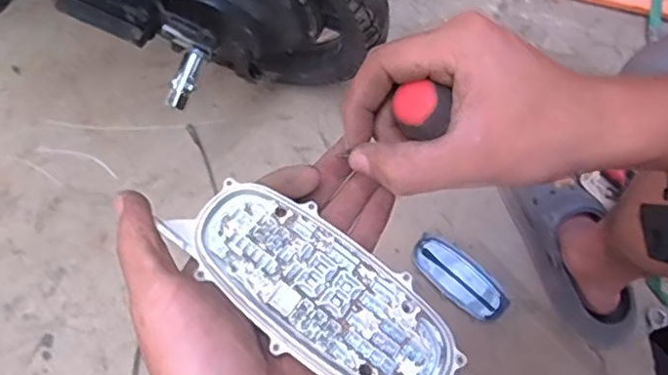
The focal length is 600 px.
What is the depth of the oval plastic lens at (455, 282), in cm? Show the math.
Edge pixels: (416, 243), (503, 313)
Real size: about 14.0 cm
Size in the image = sqrt((503 - 416)^2 + (313 - 243)^2) = 112 px
Distance from the camera = focal length * real size / size in the image = 600 * 14.0 / 112 = 75.0 cm
